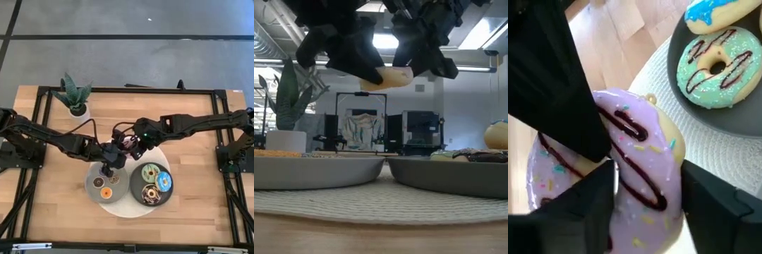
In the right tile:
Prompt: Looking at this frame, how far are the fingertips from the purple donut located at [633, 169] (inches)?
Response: 0.6 inches

